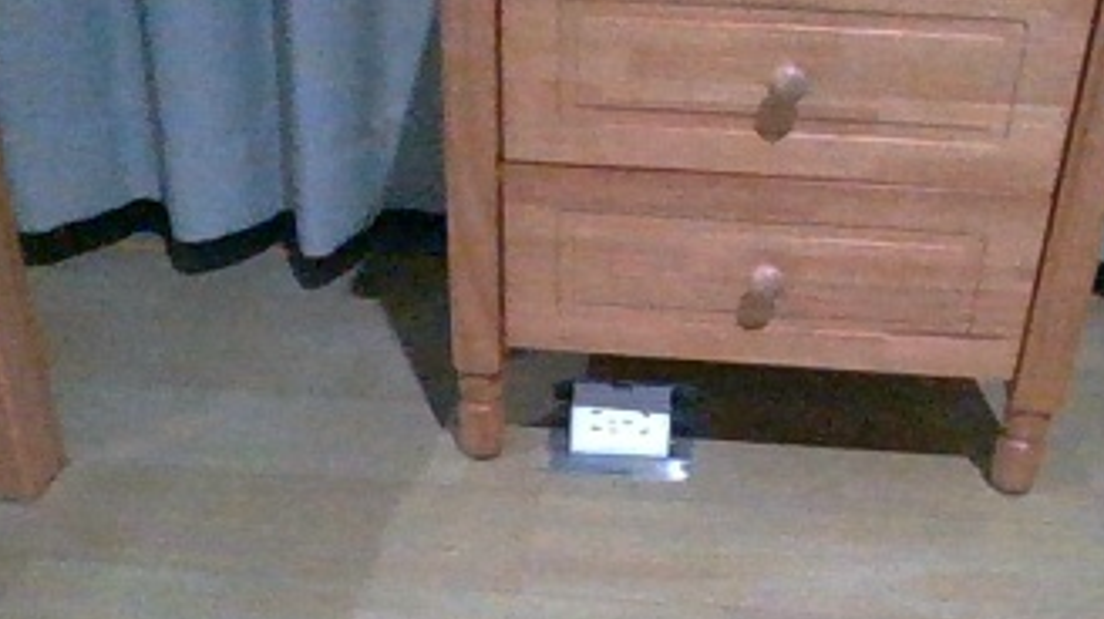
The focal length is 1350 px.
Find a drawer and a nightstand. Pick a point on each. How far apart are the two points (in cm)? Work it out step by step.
Drawer: at (651, 58), depth ≈ 87.1 cm
Nightstand: at (799, 15), depth ≈ 85.2 cm
Gap across the image ≈ 9.6 cm
Depth gap = 87.1 − 85.2 = 1.9 cm
Distance = √(gap across the image² + depth gap²) = √(9.6² + 1.9²) = 9.8 cm
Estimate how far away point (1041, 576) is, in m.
0.962
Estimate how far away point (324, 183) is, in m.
1.233
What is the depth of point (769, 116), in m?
0.881
